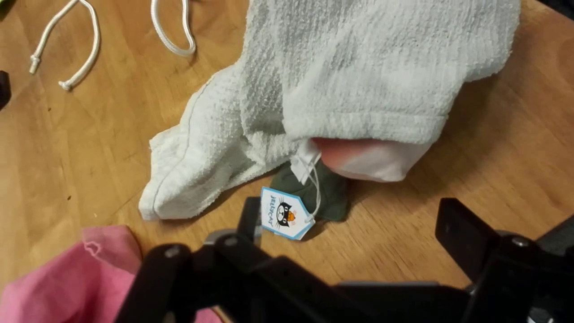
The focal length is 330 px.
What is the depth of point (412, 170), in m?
0.23
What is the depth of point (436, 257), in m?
0.21
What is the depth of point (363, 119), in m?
0.17
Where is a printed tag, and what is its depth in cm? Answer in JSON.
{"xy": [285, 214], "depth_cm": 24.7}
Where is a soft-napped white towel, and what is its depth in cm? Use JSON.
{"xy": [353, 67], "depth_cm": 18.5}
